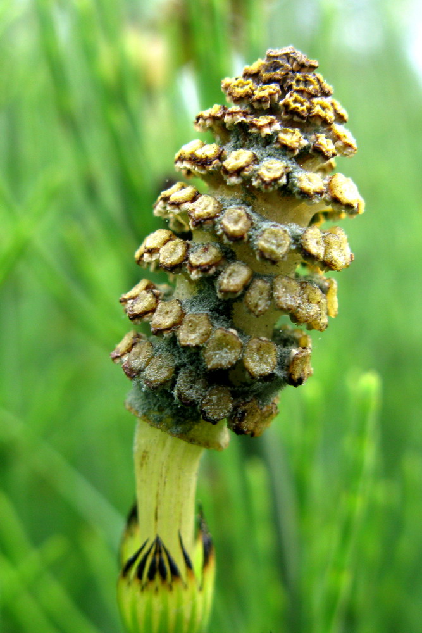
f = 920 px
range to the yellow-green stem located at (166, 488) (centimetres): 6.4
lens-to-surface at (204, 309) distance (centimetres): 6.0
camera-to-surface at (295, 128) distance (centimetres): 5.9
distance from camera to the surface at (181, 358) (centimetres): 6.0
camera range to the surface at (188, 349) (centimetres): 5.9
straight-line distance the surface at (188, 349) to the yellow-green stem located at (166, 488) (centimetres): 1.1
